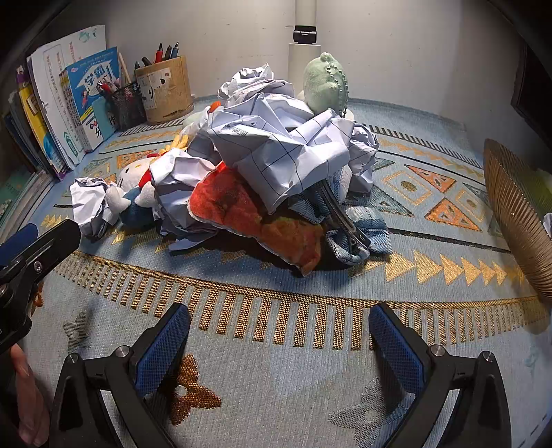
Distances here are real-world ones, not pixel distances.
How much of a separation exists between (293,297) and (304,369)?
42 millimetres

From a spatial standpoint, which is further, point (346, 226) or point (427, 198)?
point (427, 198)

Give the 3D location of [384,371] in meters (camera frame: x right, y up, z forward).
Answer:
(0.058, -0.070, 0.091)

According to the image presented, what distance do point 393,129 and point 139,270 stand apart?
0.38 m

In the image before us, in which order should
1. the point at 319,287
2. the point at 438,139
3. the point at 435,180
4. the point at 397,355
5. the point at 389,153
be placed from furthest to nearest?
the point at 438,139, the point at 389,153, the point at 435,180, the point at 319,287, the point at 397,355

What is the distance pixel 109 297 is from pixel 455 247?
0.913 feet

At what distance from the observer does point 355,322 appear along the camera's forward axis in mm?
109

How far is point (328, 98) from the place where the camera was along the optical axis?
106mm

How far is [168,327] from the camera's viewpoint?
84mm

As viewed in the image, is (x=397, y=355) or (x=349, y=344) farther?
(x=349, y=344)

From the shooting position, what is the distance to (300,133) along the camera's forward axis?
106mm

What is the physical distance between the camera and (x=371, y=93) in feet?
0.94

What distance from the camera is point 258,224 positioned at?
10.9cm

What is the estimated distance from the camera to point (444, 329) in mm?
100

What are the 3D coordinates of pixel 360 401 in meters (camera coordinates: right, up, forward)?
(0.042, -0.082, 0.082)

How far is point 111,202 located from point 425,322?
21.6 centimetres

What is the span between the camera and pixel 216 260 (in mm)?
134

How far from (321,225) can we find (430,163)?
0.737 ft

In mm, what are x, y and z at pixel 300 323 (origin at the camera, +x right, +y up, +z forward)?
(12, -43, 110)

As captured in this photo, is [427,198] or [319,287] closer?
[319,287]

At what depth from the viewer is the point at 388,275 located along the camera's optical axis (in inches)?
4.96

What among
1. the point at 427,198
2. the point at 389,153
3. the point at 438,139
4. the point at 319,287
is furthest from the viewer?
the point at 438,139

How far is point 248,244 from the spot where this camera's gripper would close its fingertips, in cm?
4.3

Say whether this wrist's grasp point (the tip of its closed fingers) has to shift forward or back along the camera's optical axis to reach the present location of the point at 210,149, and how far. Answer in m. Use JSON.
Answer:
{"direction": "forward", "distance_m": 0.022}

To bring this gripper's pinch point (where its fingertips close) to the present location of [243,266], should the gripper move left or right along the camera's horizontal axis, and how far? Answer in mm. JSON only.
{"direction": "left", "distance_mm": 23}

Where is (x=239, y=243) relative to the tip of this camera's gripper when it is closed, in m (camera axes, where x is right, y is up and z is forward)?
(-0.027, 0.037, 0.012)

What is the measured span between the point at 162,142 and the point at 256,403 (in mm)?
315
